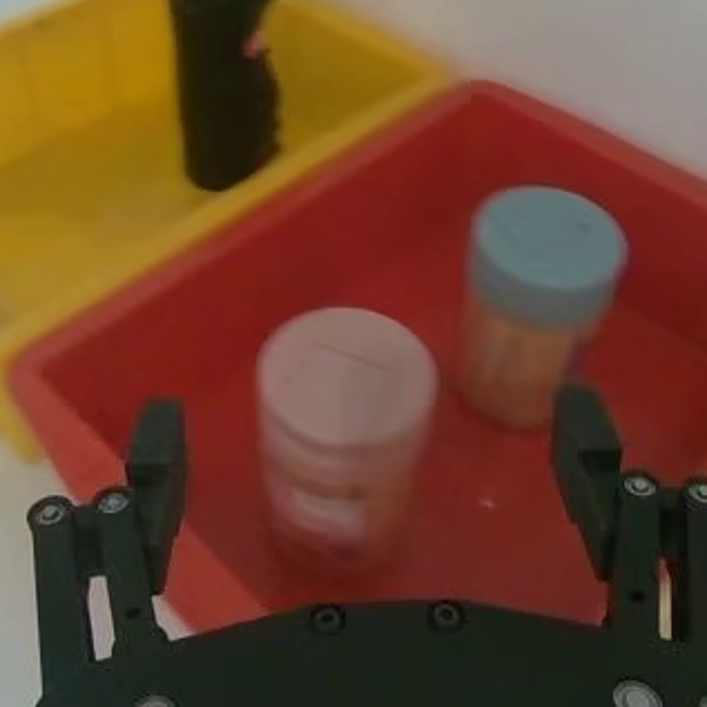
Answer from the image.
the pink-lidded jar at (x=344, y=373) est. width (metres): 0.046
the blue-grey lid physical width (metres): 0.047
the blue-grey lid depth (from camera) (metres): 0.286
